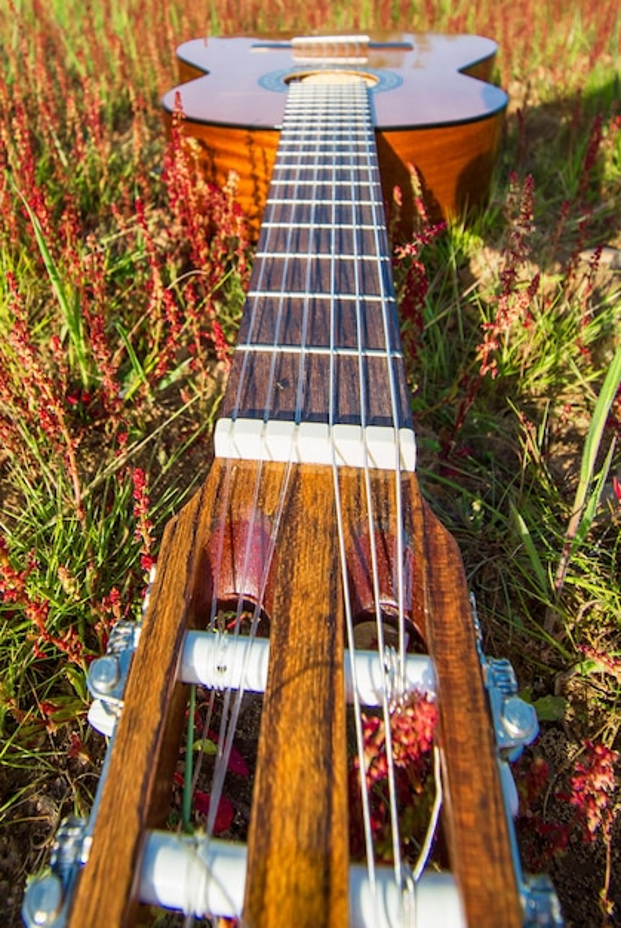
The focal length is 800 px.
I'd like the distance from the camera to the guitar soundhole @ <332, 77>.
Roughly 80.6 centimetres
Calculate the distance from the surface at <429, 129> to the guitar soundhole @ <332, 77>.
Roughly 22.4 centimetres
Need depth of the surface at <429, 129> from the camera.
Roughly 63.4 centimetres
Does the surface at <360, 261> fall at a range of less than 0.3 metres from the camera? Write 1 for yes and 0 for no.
0
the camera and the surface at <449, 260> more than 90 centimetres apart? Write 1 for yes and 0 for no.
0
